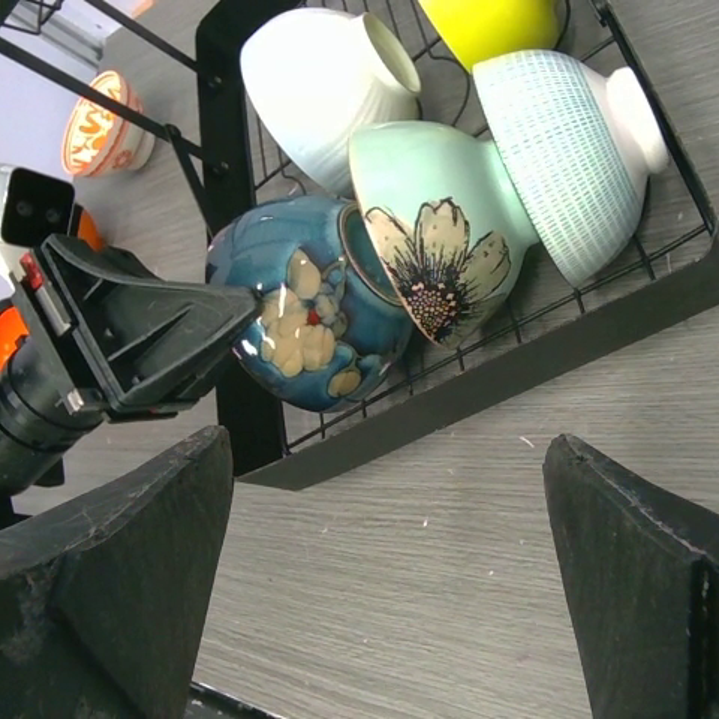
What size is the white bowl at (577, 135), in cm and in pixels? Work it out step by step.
Real size ≈ 8.7 cm
Edge pixels: (538, 52), (627, 241)
Size in pixels = √((627 - 538)² + (241 - 52)²) = 209 px
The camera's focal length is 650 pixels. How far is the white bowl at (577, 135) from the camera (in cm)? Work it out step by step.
Distance = focal length × real size / size in pixels = 650 × 8.7 / 209 = 27.1 cm
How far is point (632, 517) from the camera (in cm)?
9.5
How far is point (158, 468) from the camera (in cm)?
11.4
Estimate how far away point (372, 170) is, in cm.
27.8
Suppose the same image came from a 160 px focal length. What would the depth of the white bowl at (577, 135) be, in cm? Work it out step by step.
Distance = focal length × real size / size in pixels = 160 × 8.7 / 209 = 6.7 cm
